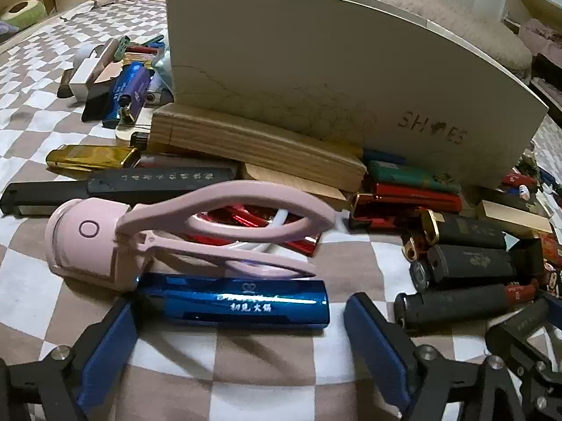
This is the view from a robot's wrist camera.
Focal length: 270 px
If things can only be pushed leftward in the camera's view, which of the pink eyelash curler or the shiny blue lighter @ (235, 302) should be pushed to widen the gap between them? The pink eyelash curler.
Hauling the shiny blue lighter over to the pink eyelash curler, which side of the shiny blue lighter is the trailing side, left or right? Right.
